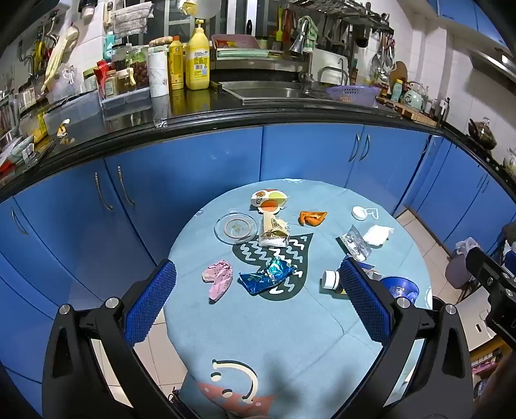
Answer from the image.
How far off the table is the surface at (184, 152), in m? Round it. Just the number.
0.12

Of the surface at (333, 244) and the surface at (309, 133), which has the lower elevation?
surface at (333, 244)

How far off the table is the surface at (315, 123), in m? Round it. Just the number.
0.15

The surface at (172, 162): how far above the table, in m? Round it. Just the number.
0.10

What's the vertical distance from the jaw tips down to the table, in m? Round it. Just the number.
0.19

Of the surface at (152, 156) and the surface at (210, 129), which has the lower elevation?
surface at (152, 156)

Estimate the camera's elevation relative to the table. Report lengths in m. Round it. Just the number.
0.30

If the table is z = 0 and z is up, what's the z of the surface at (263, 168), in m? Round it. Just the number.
0.03

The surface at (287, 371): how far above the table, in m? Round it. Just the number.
0.00

